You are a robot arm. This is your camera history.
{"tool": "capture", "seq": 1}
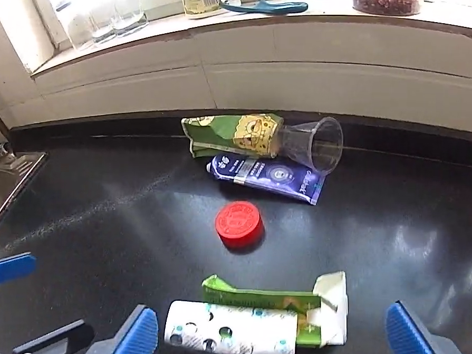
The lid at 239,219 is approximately 0.050 m in width.
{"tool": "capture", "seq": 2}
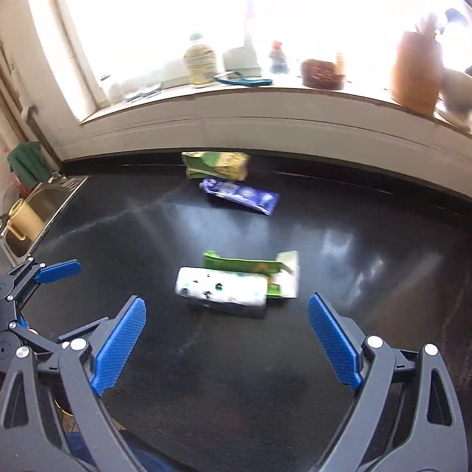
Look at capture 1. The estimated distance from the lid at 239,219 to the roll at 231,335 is 0.135 m.
